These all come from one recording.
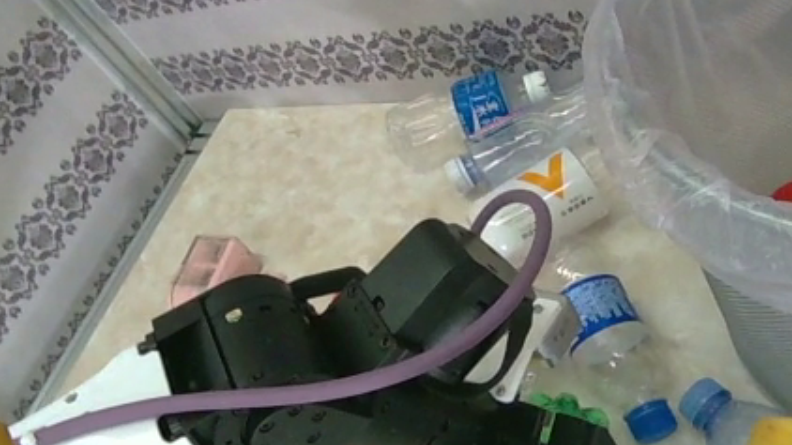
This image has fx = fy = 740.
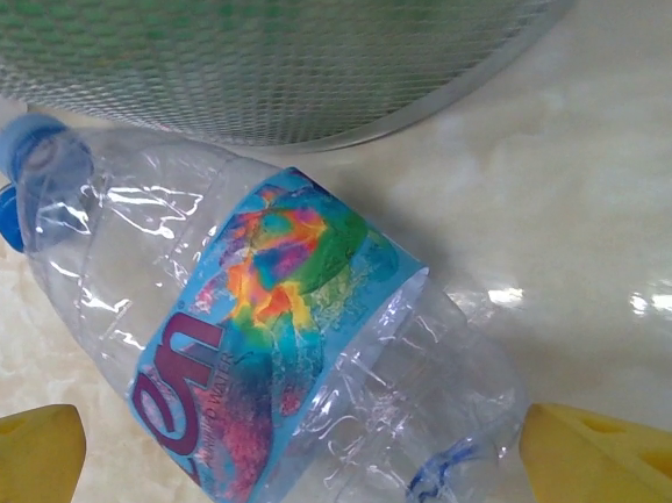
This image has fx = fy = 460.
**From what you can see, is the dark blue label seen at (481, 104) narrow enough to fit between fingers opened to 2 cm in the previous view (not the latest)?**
no

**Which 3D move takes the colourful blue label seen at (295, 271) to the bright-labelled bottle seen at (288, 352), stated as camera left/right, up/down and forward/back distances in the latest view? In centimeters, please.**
0.2 left, 1.8 down, 0.4 back

